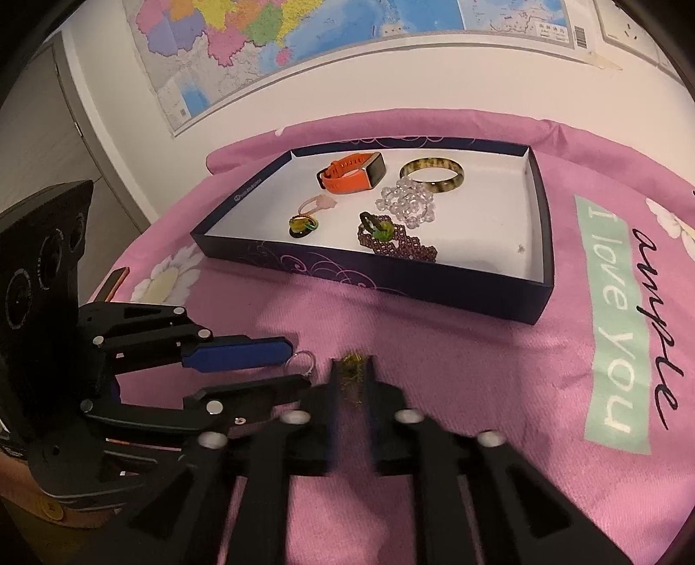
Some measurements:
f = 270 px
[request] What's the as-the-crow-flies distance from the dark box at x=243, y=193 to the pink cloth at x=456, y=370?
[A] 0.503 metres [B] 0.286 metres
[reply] [B]
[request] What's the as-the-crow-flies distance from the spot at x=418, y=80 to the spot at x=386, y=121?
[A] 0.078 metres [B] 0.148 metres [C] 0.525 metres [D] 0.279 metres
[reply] [A]
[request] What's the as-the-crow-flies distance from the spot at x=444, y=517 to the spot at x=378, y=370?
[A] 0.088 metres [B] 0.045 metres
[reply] [A]
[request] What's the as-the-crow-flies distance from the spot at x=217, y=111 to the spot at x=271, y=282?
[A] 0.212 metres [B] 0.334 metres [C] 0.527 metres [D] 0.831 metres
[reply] [C]
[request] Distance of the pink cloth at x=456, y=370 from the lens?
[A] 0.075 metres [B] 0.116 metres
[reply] [B]
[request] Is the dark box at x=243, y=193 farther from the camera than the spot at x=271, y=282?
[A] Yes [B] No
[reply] [A]
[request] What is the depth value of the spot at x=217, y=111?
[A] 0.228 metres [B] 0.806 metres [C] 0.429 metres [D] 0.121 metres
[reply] [C]
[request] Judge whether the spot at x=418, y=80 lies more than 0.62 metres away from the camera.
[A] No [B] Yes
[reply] [A]
